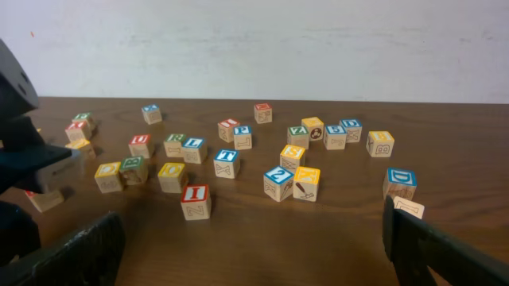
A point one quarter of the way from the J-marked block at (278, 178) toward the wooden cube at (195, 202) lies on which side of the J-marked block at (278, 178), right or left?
Left.

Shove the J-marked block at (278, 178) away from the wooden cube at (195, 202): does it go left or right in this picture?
Right.

